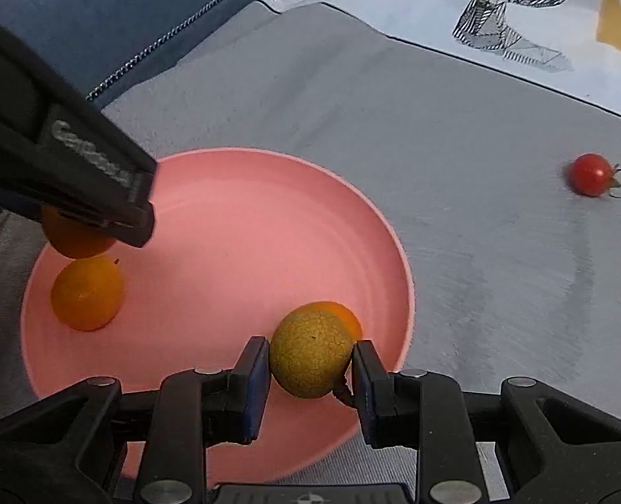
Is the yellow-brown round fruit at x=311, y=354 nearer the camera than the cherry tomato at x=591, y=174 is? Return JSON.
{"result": true}
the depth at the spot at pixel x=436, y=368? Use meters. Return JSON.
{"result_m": 0.24}
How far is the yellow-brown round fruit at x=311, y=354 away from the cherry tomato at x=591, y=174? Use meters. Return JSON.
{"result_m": 0.25}
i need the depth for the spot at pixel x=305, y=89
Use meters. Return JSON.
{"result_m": 0.37}
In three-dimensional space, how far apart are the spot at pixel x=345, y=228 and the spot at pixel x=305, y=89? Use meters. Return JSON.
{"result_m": 0.15}
